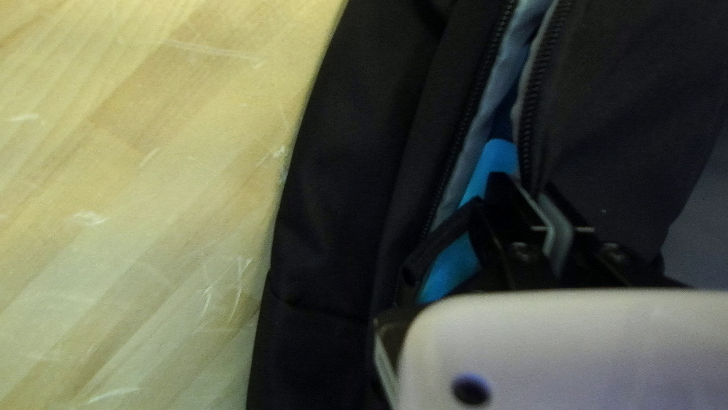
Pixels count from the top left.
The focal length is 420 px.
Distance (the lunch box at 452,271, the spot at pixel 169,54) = 13.5 centimetres
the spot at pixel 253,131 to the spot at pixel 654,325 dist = 16.3 centimetres
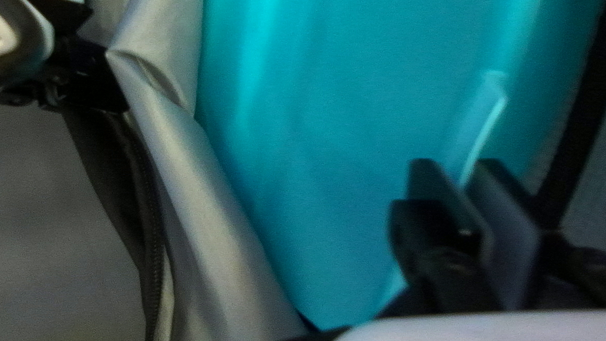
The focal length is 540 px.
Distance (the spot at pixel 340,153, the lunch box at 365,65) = 3.6 centimetres
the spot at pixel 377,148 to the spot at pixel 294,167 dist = 4.5 centimetres
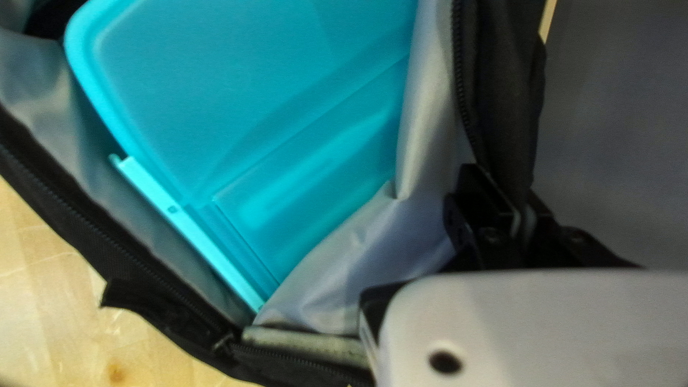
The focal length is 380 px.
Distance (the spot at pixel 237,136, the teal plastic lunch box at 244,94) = 1.6 centimetres
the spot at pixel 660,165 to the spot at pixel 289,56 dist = 55.8 centimetres
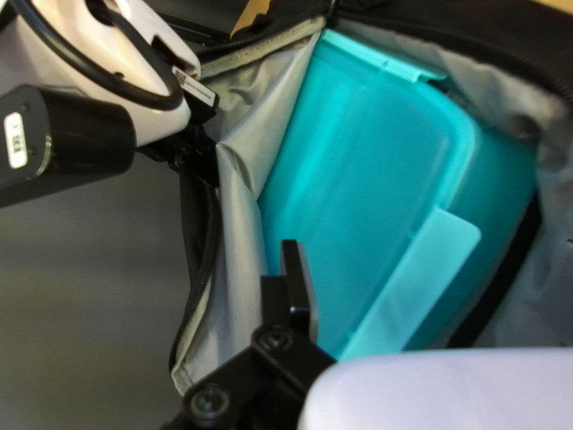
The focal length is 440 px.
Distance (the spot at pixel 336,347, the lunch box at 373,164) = 10.3 centimetres
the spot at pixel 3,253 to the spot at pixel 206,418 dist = 61.7 centimetres
